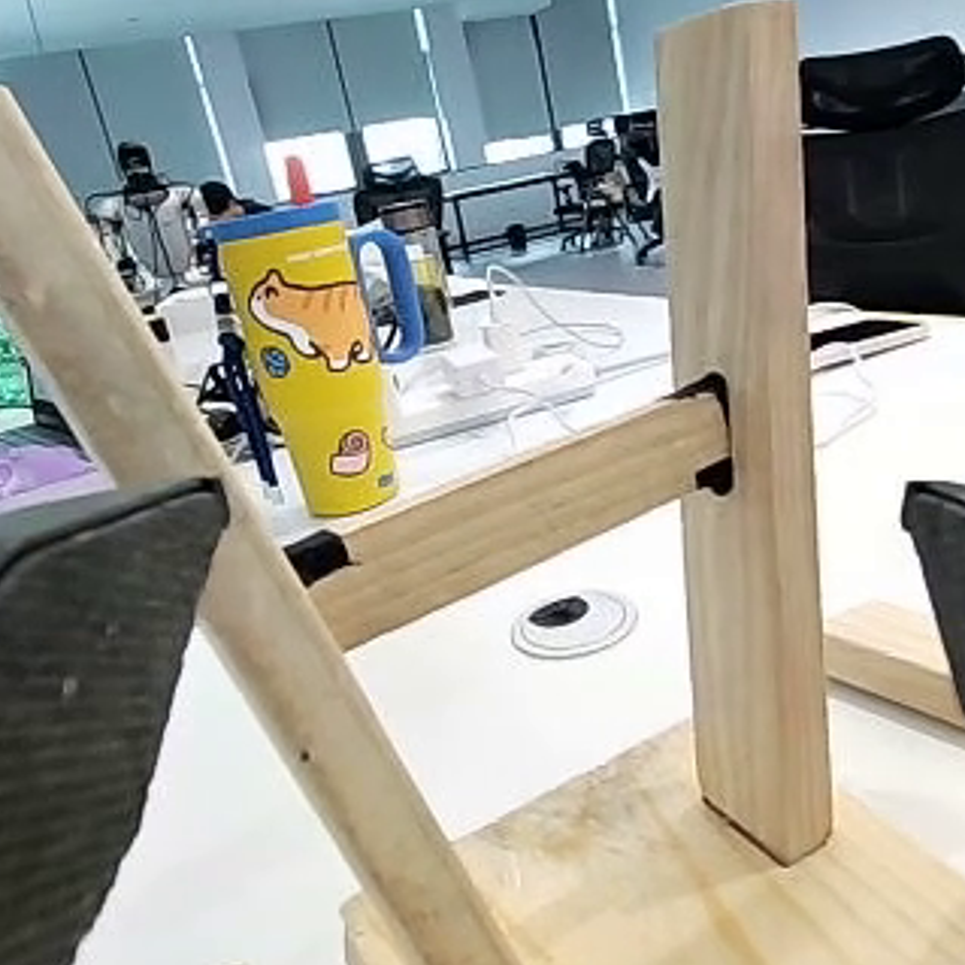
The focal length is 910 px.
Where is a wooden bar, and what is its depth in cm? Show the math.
Position in the image: (730, 62)
Opposite edges: (725, 9), (762, 849)
Size in pixels = √((762 - 725)² + (849 - 9)²) = 841 px
Physical size ≈ 21.0 cm
Distance from the camera = focal length × physical size / size in pixels = 910 × 21.0 / 841 = 22.7 cm
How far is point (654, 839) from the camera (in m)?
0.250
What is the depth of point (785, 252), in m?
0.220
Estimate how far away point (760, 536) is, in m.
0.228
